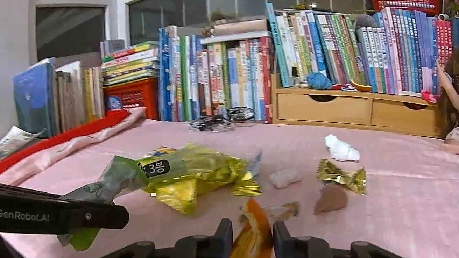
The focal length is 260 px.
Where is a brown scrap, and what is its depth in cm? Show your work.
Pixel: (332, 202)
Endpoints: (316, 200), (347, 194)
Apparent size = sqrt((347 - 316)^2 + (200 - 194)^2) = 32 px
Actual size: about 3.7 cm
Depth = focal length * actual size / apparent size = 260 * 3.7 / 32 = 30.1 cm
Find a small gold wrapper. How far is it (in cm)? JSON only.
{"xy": [342, 176], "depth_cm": 31.7}
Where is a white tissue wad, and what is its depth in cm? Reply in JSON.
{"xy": [340, 148], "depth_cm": 40.6}
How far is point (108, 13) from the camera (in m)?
0.886
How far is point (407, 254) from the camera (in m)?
0.200
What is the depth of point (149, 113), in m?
0.766
